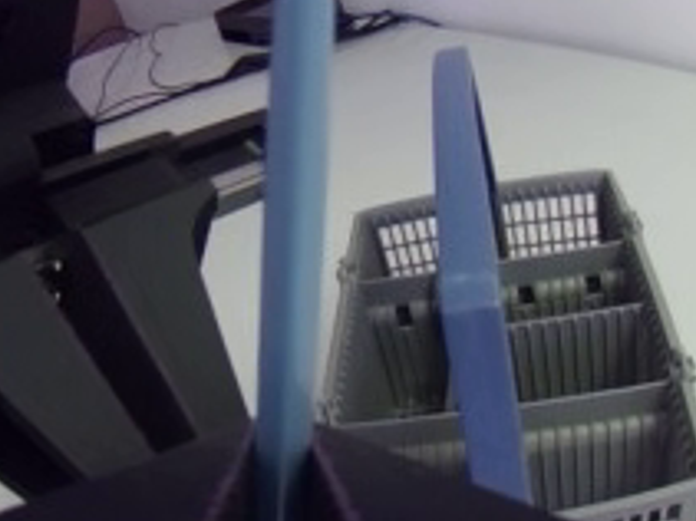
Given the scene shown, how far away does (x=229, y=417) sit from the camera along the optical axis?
0.126 m

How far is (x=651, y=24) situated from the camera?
75.8 centimetres

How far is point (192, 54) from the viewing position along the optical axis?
1.285m

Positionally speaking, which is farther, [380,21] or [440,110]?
[380,21]

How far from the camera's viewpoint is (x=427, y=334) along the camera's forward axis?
396 mm

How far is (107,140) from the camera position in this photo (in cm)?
102.5

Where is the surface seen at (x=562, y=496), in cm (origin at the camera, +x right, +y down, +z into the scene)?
(9.4, 10.2, 30.5)

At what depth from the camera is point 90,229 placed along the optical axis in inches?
5.17

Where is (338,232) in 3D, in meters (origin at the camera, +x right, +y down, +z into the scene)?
(-0.009, -0.024, 0.654)

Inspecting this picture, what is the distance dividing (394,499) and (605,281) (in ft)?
1.057

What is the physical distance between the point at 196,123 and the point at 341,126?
24.4cm

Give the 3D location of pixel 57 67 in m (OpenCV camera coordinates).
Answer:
(-0.061, -0.041, 0.146)

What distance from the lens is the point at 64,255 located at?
0.436 ft

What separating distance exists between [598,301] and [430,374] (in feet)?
0.326

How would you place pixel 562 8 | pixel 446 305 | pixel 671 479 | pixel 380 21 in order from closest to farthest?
1. pixel 446 305
2. pixel 671 479
3. pixel 562 8
4. pixel 380 21

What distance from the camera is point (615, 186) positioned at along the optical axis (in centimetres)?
38.2

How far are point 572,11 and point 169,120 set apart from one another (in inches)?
22.12

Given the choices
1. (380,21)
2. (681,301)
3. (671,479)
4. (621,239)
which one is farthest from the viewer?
(380,21)

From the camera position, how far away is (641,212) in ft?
1.835

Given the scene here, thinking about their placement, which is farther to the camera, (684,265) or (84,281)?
(684,265)

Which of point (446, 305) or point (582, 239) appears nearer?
point (446, 305)

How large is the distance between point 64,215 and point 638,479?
0.261m

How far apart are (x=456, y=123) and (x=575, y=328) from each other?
121mm
